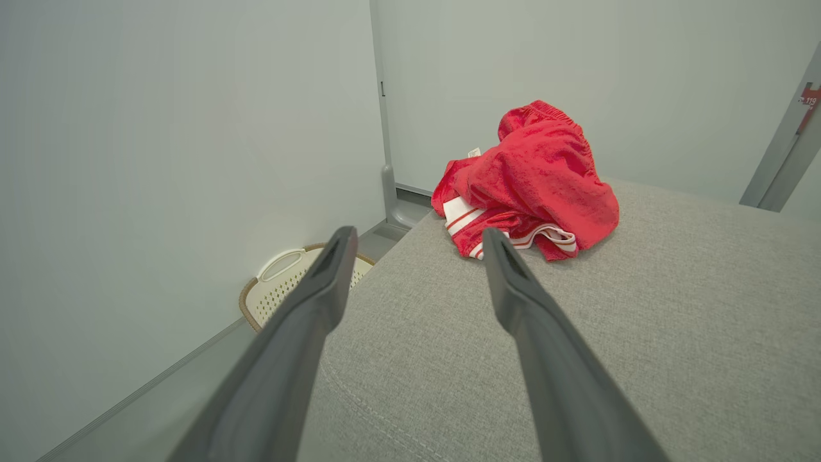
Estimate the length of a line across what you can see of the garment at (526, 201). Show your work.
Real span ~ 13.5 cm
Opposite edges: (495, 147), (560, 259)
Span in the image = sqrt((560 - 495)**2 + (259 - 147)**2) = 129 px
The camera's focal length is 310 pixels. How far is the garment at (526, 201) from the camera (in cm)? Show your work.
Depth = focal length * real span / span in the image = 310 * 13.5 / 129 = 32.4 cm
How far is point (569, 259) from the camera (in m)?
0.33
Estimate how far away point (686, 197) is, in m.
0.43
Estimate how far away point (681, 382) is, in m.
0.22
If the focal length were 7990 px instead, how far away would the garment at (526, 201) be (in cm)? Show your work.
Depth = focal length * real span / span in the image = 7990 * 13.5 / 129 = 836.2 cm
